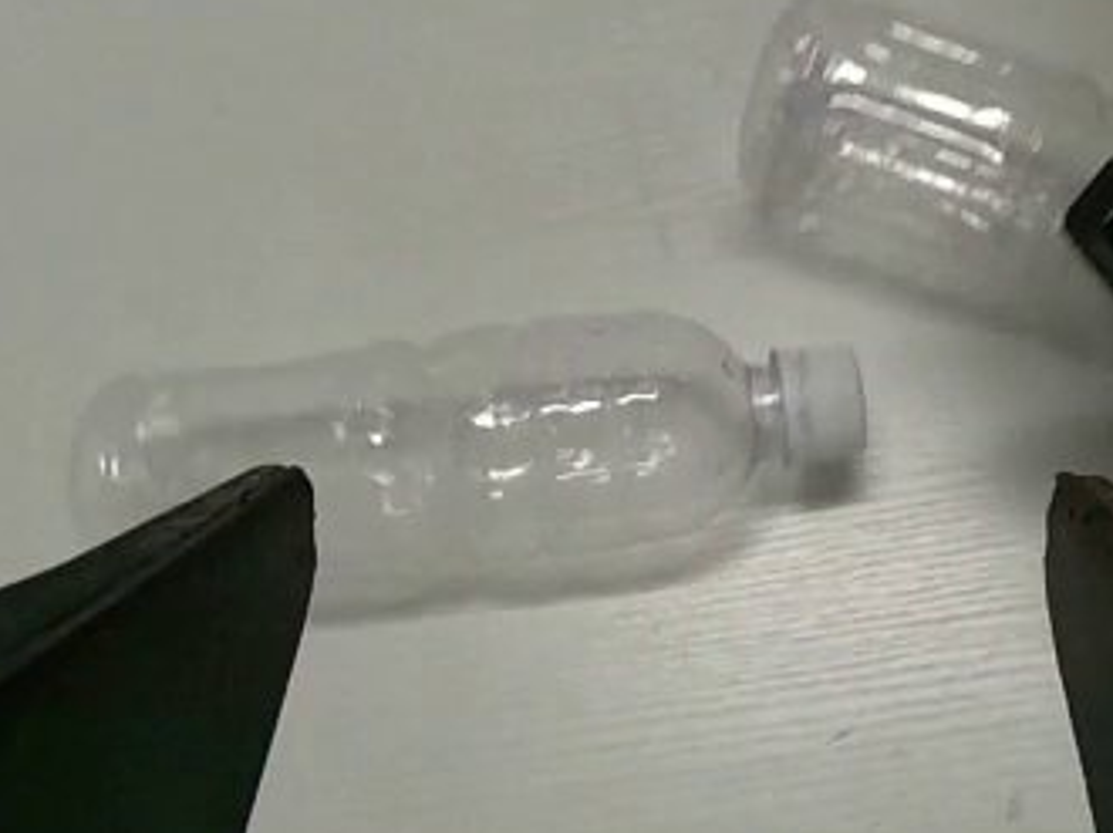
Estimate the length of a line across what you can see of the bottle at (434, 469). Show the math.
Real size ≈ 24.1 cm
Edge pixels: (77, 514), (864, 415)
Size in the image = √((864 - 77)² + (514 - 415)²) = 793 px
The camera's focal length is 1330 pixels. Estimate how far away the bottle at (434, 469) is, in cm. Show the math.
Distance from the camera = focal length · real size / size in the image = 1330 · 24.1 / 793 = 40.4 cm
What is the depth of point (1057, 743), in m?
0.35
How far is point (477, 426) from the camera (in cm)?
40.0
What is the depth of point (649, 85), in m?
0.44
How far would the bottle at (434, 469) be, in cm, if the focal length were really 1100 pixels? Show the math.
Distance from the camera = focal length · real size / size in the image = 1100 · 24.1 / 793 = 33.4 cm
